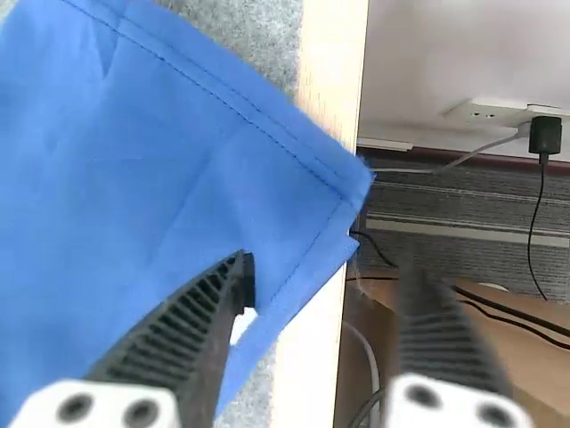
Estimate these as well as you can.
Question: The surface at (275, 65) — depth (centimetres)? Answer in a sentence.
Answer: The camera is separated from the surface at (275, 65) by 15.5 cm.

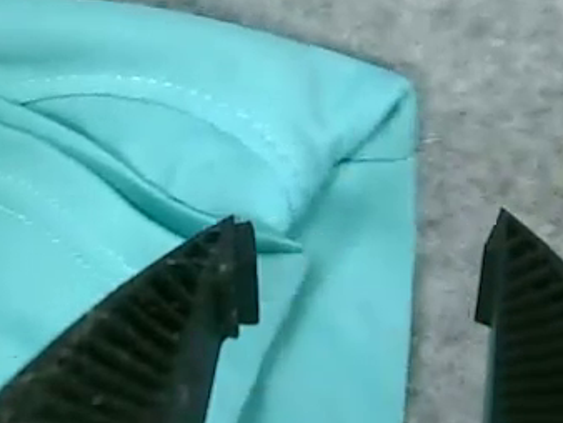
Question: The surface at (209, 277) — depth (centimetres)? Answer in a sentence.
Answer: The camera is separated from the surface at (209, 277) by 11.6 cm.

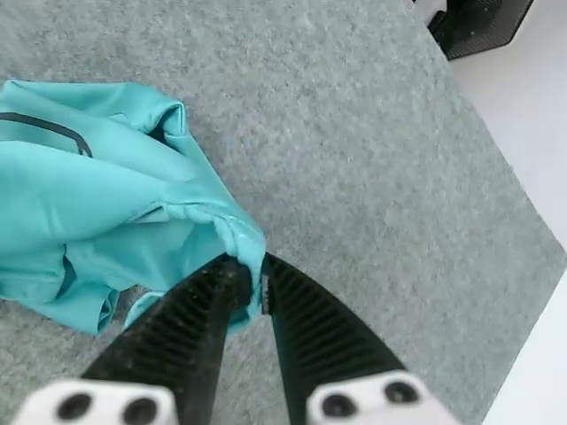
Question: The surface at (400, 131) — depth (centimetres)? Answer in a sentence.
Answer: The camera is separated from the surface at (400, 131) by 37.7 cm.

